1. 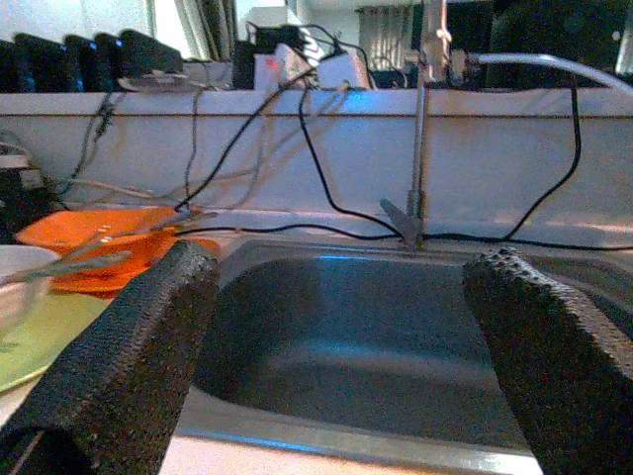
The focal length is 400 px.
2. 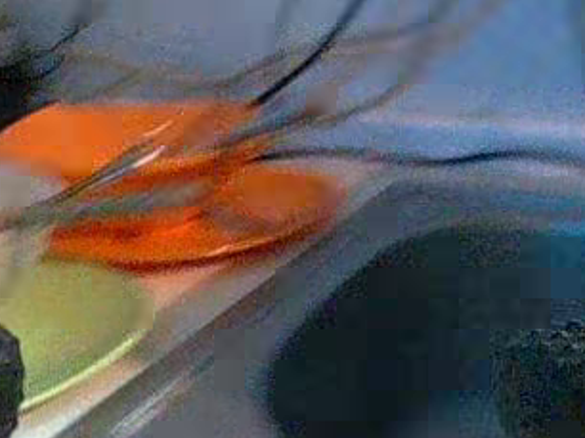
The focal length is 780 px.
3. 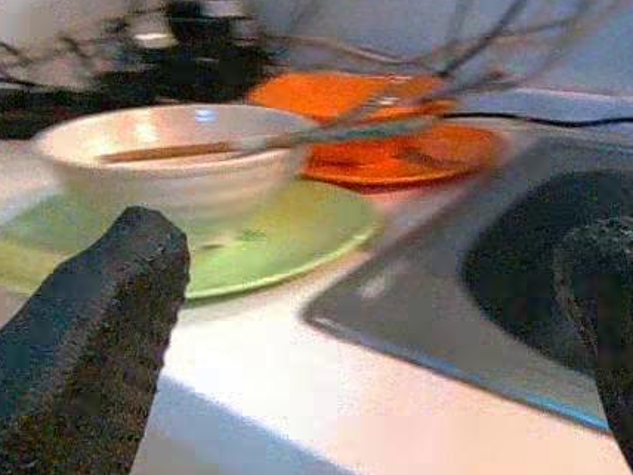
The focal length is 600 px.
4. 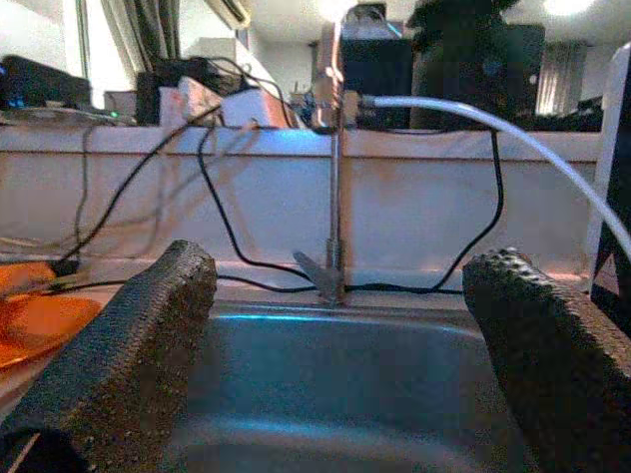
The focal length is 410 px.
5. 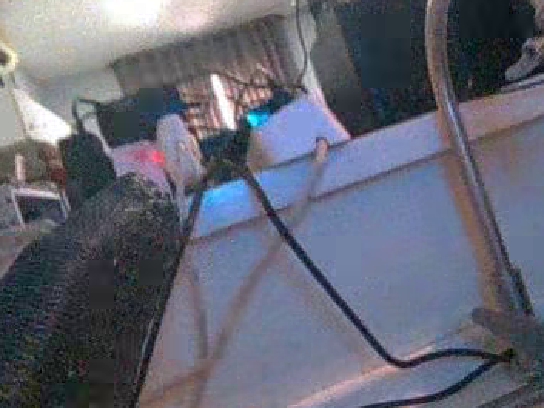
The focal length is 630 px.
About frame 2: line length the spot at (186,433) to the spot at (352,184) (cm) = 32.2
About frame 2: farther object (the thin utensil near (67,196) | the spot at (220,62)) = spot at (220,62)
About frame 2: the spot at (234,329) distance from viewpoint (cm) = 36.4
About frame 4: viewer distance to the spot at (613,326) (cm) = 6.6
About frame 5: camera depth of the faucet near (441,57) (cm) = 47.1
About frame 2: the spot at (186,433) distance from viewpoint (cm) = 28.1
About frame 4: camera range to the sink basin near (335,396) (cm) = 50.2
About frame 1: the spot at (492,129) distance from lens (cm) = 57.2
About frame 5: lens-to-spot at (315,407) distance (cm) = 52.4
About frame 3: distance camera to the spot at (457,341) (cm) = 27.1
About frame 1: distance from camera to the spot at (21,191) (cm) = 66.8
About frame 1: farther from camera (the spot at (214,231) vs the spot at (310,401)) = spot at (214,231)
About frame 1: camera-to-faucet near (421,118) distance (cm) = 54.1
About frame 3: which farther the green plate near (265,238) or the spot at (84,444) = green plate near (265,238)
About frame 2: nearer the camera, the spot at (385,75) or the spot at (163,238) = spot at (163,238)
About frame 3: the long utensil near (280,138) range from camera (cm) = 32.2
